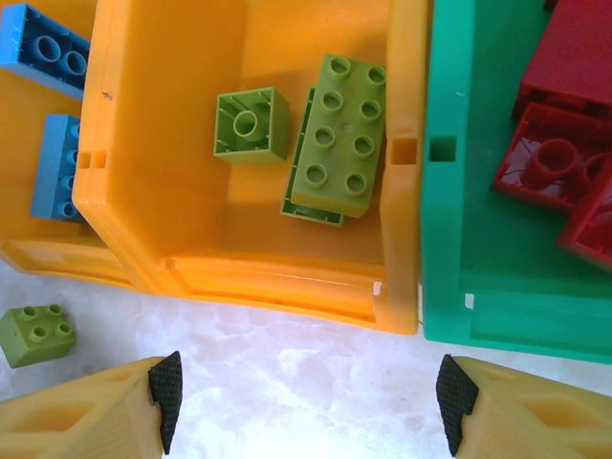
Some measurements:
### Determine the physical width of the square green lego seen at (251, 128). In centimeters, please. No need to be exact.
4

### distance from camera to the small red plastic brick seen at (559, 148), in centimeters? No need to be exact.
13

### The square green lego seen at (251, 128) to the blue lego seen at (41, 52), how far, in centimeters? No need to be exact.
13

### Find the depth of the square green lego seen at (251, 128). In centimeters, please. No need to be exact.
19

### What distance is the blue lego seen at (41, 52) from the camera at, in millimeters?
204

